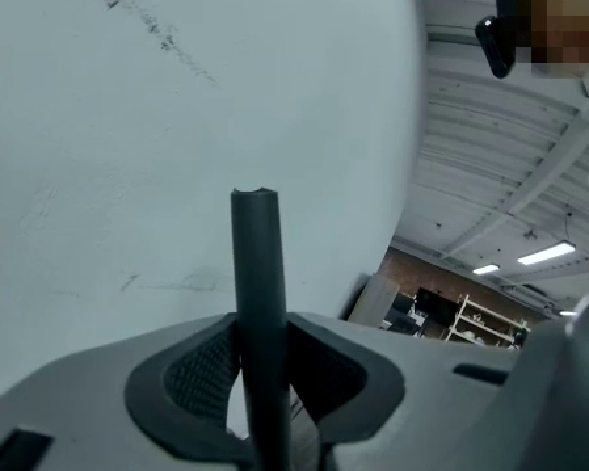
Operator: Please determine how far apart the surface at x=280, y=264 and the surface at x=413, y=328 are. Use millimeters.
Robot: 3689 mm
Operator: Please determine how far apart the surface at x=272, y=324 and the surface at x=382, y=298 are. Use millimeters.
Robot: 888 mm
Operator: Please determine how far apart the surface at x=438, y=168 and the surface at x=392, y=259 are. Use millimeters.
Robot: 4162 mm
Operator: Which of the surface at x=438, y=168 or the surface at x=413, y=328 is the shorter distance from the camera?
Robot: the surface at x=438, y=168
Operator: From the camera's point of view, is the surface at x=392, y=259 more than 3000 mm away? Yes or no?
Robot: yes
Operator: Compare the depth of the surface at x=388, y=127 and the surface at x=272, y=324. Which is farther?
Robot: the surface at x=388, y=127
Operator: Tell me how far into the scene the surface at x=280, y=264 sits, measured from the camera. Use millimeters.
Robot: 89 mm
